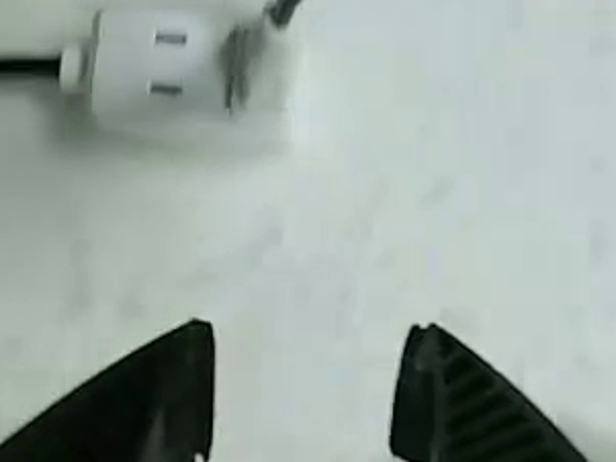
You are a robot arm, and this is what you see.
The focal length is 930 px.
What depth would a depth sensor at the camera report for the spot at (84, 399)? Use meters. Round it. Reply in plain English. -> The distance between the lens and the spot at (84, 399) is 0.11 metres.
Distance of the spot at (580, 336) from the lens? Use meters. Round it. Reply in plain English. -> Measured from the camera, the spot at (580, 336) is 0.23 metres away.
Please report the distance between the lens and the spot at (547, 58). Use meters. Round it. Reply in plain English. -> Relative to the camera, the spot at (547, 58) sits at a depth of 0.23 metres.
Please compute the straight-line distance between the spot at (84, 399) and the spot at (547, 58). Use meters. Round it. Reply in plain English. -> The distance separating the spot at (84, 399) and the spot at (547, 58) is roughly 0.16 metres.
